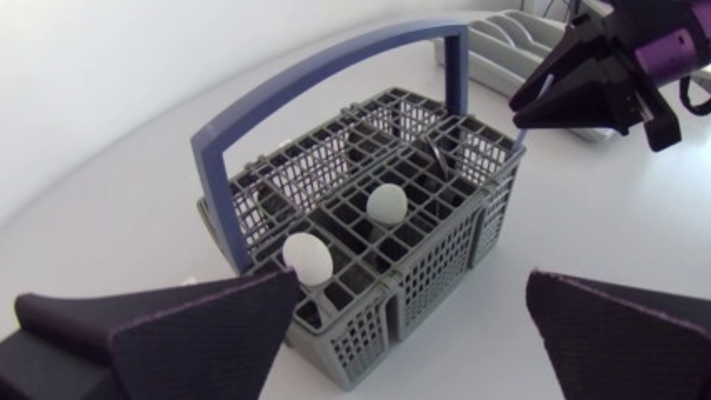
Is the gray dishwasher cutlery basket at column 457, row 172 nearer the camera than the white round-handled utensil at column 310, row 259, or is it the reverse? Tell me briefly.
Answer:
The white round-handled utensil.
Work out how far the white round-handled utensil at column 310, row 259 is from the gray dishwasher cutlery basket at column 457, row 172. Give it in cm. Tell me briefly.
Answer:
About 12.8 centimeters apart.
